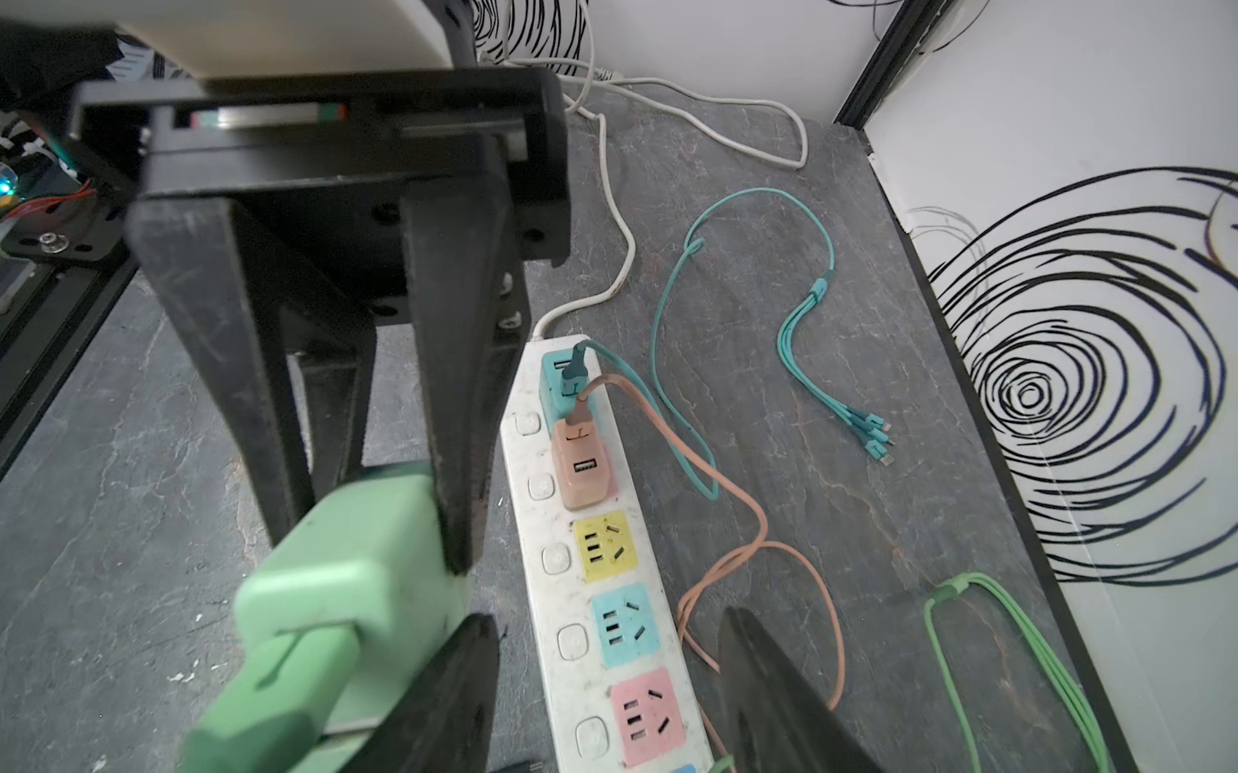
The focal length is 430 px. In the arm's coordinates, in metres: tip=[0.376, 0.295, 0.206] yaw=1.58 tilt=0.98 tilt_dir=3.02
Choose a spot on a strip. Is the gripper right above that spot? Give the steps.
Strip: pixel (570, 602)
Spot straight below the gripper: (550, 636)
Gap right in the image ≈ 0.010 m
Gap up in the image ≈ 0.016 m
Image right, in the arm's axes = (cos(yaw), sin(yaw)) = (cos(1.58), sin(1.58)) = (-0.009, 1.000)
Image up, in the arm's axes = (-sin(yaw), cos(yaw)) = (-1.000, -0.009)
Move = gap right · image right + gap up · image up = 0.010 · (-0.009, 1.000) + 0.016 · (-1.000, -0.009) = (-0.016, 0.010) m
Goal = tip + move = (0.376, 0.295) + (-0.016, 0.010) = (0.360, 0.305) m
Distance to move = √((-0.016)² + 0.010²) = 0.019 m
Lined up (within 0.02 m)? 0.019 < 0.02, so yes
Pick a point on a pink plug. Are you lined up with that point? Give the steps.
Pink plug: pixel (583, 469)
Spot straight below the gripper: (550, 636)
Gap right in the image ≈ 0.010 m
Gap up in the image ≈ 0.075 m
Image right, in the arm's axes = (cos(yaw), sin(yaw)) = (cos(1.58), sin(1.58)) = (-0.009, 1.000)
Image up, in the arm's axes = (-sin(yaw), cos(yaw)) = (-1.000, -0.009)
Move = gap right · image right + gap up · image up = 0.010 · (-0.009, 1.000) + 0.075 · (-1.000, -0.009) = (-0.075, 0.009) m
Goal = tip + move = (0.376, 0.295) + (-0.075, 0.009) = (0.301, 0.304) m
Distance to move = √((-0.075)² + 0.009²) = 0.076 m
Lined up (within 0.02 m)? 0.076 ≥ 0.02, so no
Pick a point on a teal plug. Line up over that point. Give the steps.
Teal plug: pixel (558, 383)
Spot straight below the gripper: (550, 636)
Gap right in the image ≈ -0.008 m
Gap up in the image ≈ 0.122 m
Image right, in the arm's axes = (cos(yaw), sin(yaw)) = (cos(1.58), sin(1.58)) = (-0.009, 1.000)
Image up, in the arm's axes = (-sin(yaw), cos(yaw)) = (-1.000, -0.009)
Move = gap right · image right + gap up · image up = -0.008 · (-0.009, 1.000) + 0.122 · (-1.000, -0.009) = (-0.122, -0.009) m
Goal = tip + move = (0.376, 0.295) + (-0.122, -0.009) = (0.254, 0.286) m
Distance to move = √((-0.122)² + (-0.009)²) = 0.122 m
Lined up already (within 0.02 m)? 0.122 ≥ 0.02, so no
